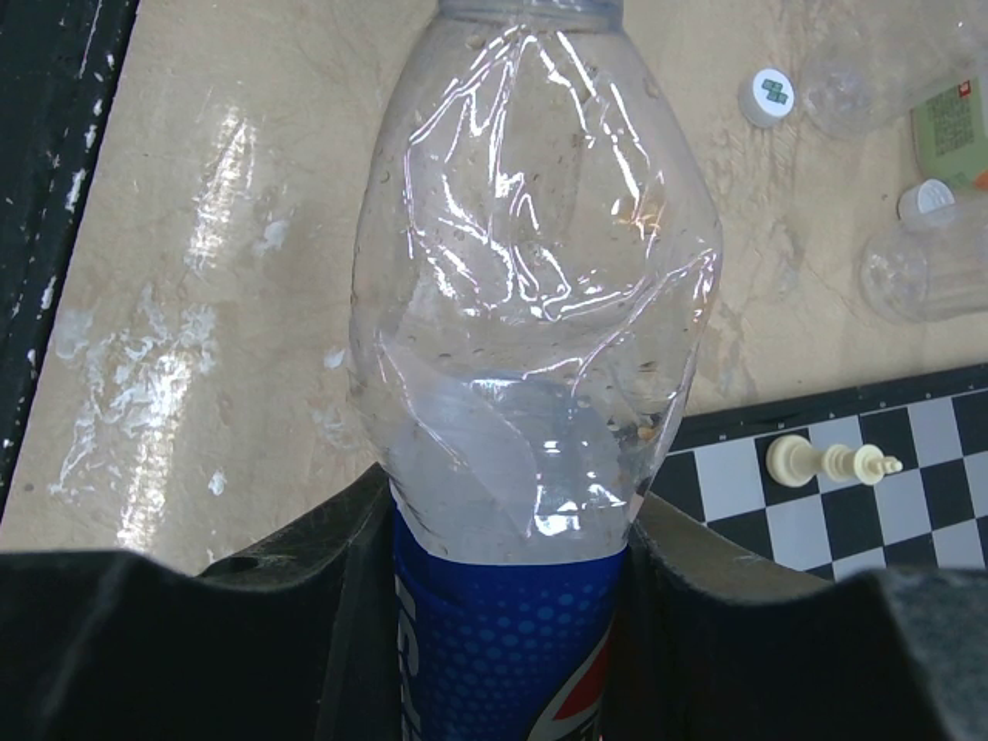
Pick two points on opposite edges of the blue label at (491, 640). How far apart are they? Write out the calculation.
Real size ≈ 3.3 cm
Endpoints: (399, 625), (604, 659)
Size in pixels = sqrt((604 - 399)^2 + (659 - 625)^2) = 208 px
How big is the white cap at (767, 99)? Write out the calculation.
Real size ≈ 2.9 cm
Endpoints: (753, 77), (781, 119)
Size in pixels = sqrt((781 - 753)^2 + (119 - 77)^2) = 50 px
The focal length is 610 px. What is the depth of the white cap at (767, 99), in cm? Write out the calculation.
Distance = focal length * real size / size in pixels = 610 * 2.9 / 50 = 35.4 cm
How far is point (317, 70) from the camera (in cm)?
27.6
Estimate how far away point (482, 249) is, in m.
0.073
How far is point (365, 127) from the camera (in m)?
0.281
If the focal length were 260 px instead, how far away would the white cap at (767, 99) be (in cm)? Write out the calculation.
Distance = focal length * real size / size in pixels = 260 * 2.9 / 50 = 15.1 cm
